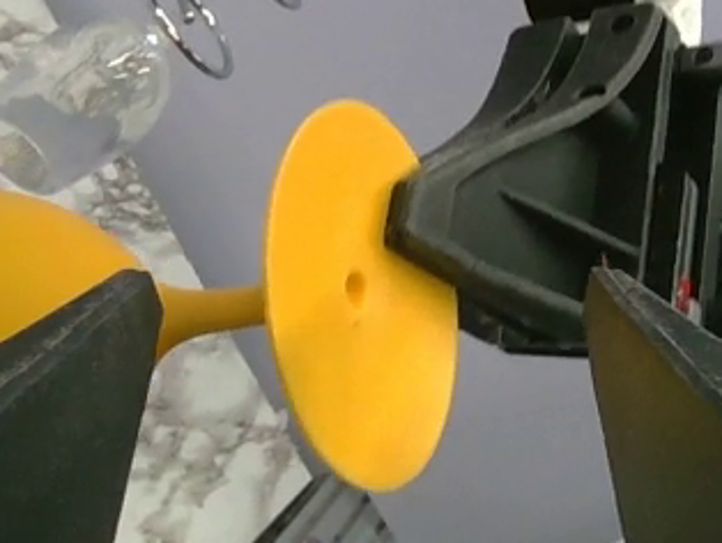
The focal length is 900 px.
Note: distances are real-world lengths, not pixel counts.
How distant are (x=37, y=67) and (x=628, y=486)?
0.395 m

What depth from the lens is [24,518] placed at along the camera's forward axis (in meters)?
0.104

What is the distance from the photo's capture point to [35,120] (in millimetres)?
444

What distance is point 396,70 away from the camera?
800mm

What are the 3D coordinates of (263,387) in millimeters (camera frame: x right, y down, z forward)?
(-91, 108, 875)

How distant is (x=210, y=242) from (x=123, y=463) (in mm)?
777

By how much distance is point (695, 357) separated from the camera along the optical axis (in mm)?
102

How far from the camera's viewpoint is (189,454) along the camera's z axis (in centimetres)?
74.3

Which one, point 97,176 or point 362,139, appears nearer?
point 362,139

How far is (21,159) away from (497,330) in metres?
0.307

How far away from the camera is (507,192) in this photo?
21.2 centimetres

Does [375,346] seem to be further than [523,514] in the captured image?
No

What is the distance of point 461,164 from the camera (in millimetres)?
201

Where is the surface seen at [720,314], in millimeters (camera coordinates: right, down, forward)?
(116, 14, 286)

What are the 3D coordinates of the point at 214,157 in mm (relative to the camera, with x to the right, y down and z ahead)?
(-142, -112, 882)

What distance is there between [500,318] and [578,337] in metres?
0.020

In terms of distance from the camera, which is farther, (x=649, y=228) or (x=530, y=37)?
(x=530, y=37)

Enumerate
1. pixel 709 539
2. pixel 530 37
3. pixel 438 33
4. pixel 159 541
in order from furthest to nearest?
1. pixel 438 33
2. pixel 159 541
3. pixel 530 37
4. pixel 709 539

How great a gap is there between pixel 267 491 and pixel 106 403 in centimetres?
70.0

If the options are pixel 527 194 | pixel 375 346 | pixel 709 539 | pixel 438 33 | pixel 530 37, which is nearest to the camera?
pixel 709 539

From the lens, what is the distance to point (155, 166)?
0.904m

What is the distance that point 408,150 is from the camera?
0.655 ft

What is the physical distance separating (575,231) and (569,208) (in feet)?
0.039
